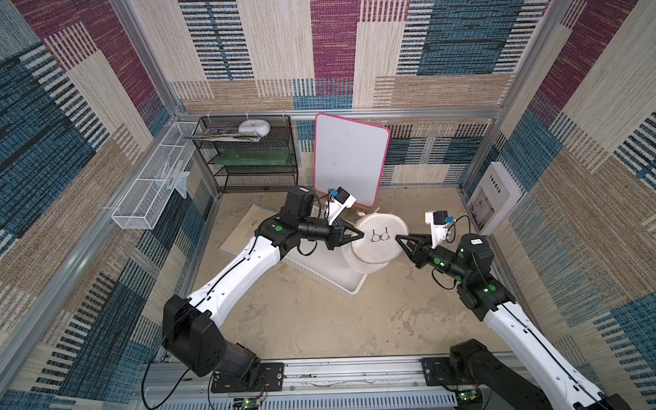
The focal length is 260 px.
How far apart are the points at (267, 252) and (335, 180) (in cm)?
67.6
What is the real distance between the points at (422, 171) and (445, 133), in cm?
20.5
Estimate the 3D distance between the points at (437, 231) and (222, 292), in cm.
50.1
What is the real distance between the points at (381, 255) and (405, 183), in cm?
64.5
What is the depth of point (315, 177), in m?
1.118
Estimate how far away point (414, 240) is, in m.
0.663
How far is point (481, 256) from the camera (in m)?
0.532
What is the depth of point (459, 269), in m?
0.606
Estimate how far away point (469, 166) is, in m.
1.182
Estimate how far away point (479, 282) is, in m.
0.591
